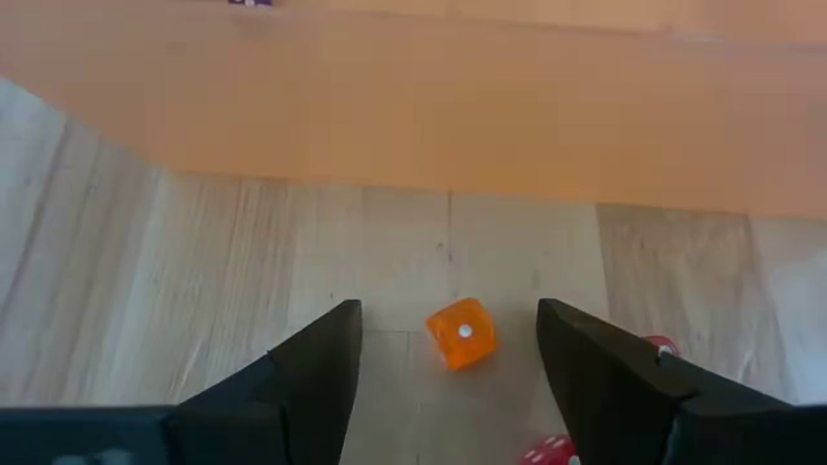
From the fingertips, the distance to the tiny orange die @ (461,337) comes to 0.8 cm.
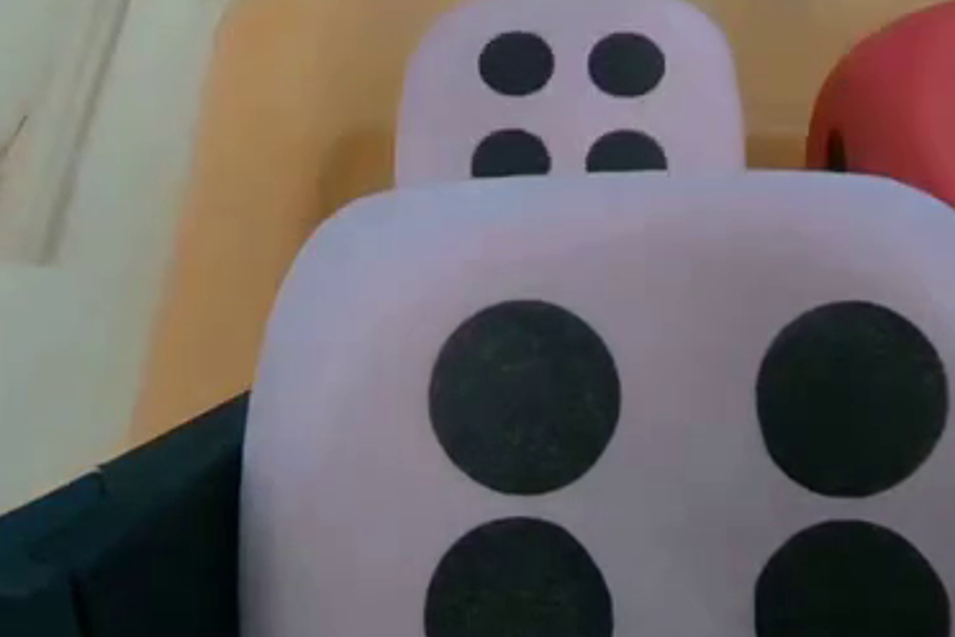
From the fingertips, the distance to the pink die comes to 3.6 cm.
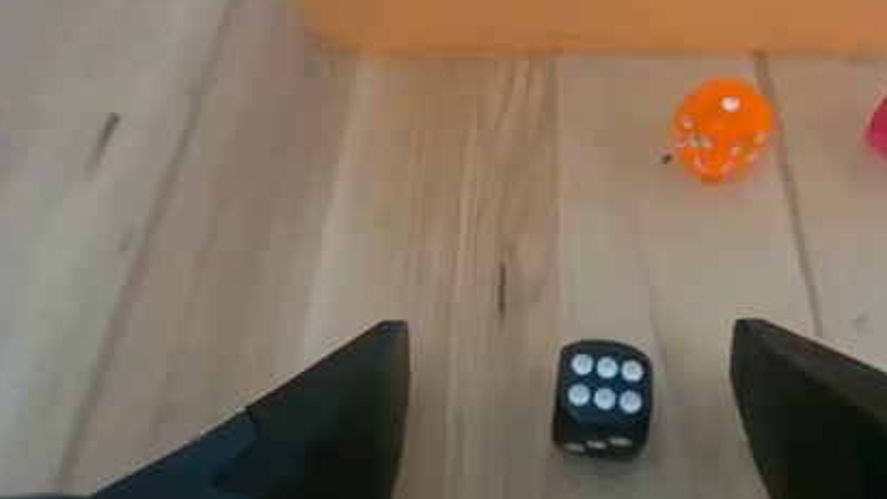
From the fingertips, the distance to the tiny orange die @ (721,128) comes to 4.9 cm.
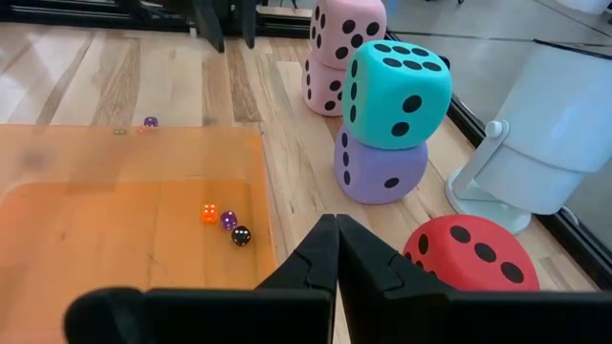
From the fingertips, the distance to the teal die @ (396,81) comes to 18.7 cm.
